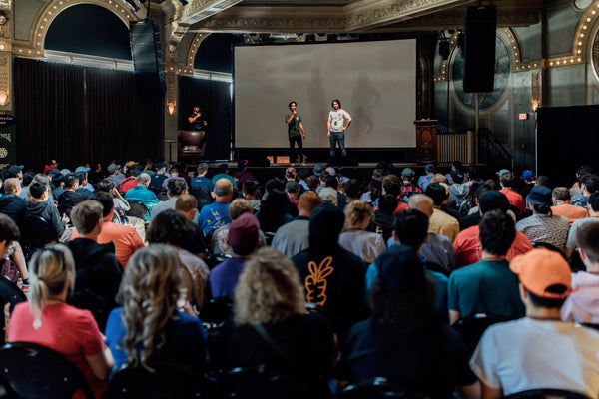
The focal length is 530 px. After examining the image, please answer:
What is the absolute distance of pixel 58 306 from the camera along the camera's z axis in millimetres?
2018

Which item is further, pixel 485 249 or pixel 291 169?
pixel 291 169

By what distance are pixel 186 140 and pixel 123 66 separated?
9.15ft

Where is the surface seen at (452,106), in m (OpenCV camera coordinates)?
(4.66, -2.84, 16.03)

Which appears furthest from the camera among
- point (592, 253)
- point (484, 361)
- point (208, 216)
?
point (208, 216)

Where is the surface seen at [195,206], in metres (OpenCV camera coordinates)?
(-0.79, 0.06, 4.00)

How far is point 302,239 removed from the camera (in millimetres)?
3363

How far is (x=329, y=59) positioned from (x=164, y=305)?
1324 cm

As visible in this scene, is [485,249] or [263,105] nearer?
[485,249]

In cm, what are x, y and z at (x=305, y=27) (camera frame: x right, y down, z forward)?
(17, -453, 1385)

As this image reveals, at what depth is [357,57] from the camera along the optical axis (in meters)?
14.2

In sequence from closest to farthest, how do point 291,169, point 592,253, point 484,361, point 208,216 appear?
1. point 484,361
2. point 592,253
3. point 208,216
4. point 291,169

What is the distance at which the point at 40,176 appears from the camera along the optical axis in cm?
591

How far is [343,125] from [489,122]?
5111mm

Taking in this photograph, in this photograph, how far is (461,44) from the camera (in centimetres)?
1447

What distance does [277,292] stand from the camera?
71.8 inches

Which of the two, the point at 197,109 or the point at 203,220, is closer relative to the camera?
the point at 203,220

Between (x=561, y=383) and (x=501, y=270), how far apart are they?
0.80 m

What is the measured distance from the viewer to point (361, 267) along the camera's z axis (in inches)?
108

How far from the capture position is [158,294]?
1.90 meters

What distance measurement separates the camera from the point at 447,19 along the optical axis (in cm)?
1361

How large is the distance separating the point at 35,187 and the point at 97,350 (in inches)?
134

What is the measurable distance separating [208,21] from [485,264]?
12497mm
